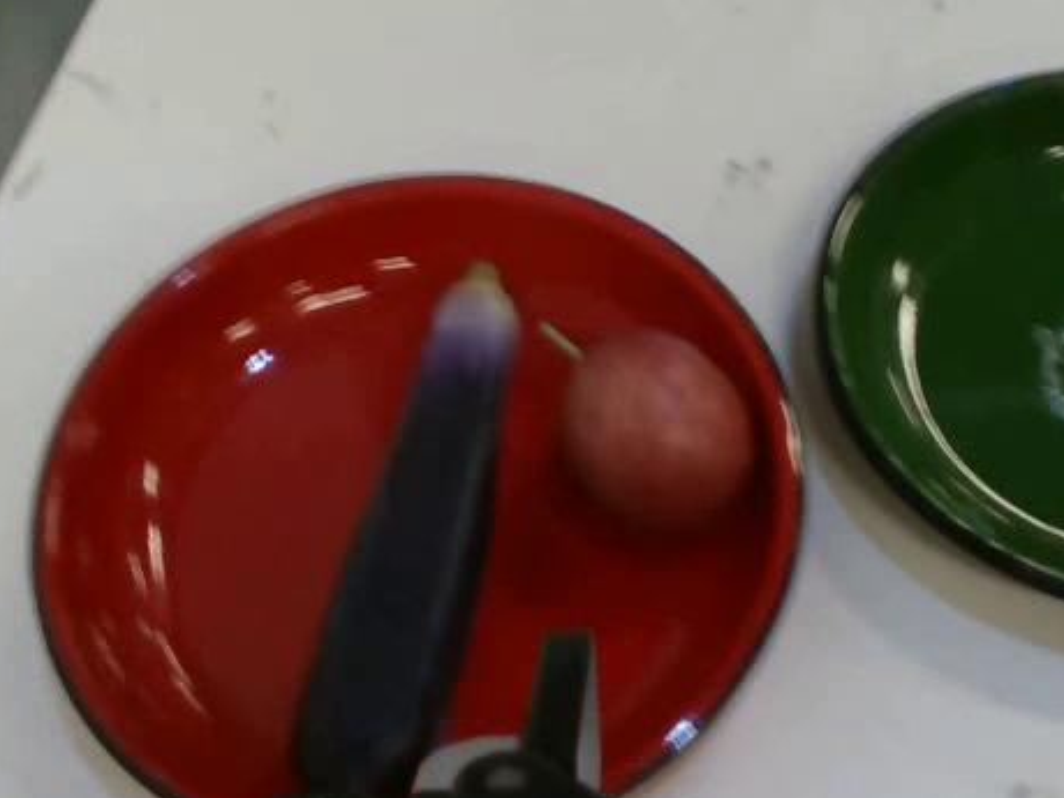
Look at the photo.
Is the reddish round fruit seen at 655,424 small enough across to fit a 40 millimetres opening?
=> No
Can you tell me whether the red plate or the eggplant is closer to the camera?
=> The eggplant
